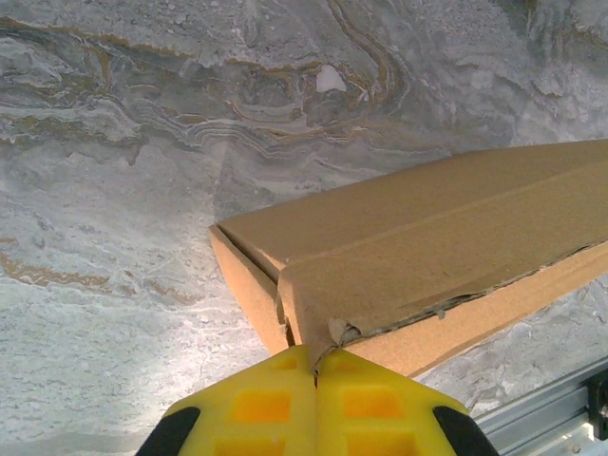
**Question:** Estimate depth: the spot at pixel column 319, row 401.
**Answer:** 6 centimeters

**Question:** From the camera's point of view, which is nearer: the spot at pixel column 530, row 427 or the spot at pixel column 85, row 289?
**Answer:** the spot at pixel column 85, row 289

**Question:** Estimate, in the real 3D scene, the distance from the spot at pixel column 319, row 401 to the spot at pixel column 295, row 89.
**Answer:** 21 centimeters

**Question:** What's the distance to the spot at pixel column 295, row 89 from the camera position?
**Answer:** 24 centimeters

